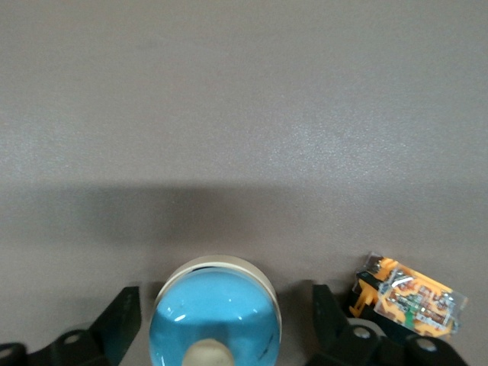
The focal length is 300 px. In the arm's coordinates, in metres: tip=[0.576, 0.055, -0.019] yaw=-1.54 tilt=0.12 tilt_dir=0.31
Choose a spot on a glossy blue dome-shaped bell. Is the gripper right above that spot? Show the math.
Glossy blue dome-shaped bell: pixel (216, 316)
Where the gripper would land: (226, 291)
Error right in the picture ≈ 0.000 m
Error up in the picture ≈ 0.007 m (measured parallel to the ground, though from here the point appears below the landing spot)
Picture right, in the arm's axes = (cos(yaw), sin(yaw)) = (cos(-1.54), sin(-1.54)) = (0.031, -1.000)
Picture up, in the arm's axes = (-sin(yaw), cos(yaw)) = (1.000, 0.031)
Move = error right × picture right + error up × picture up = 0.000 × (0.031, -1.000) + 0.007 × (1.000, 0.031) = (0.007, 0.000) m
New position = tip + move = (0.576, 0.055) + (0.007, 0.000) = (0.583, 0.055) m
Length of the move = √(0.007² + 0.000²) = 0.007 m
Lined up (within 0.02 m)? 0.007 < 0.02, so yes
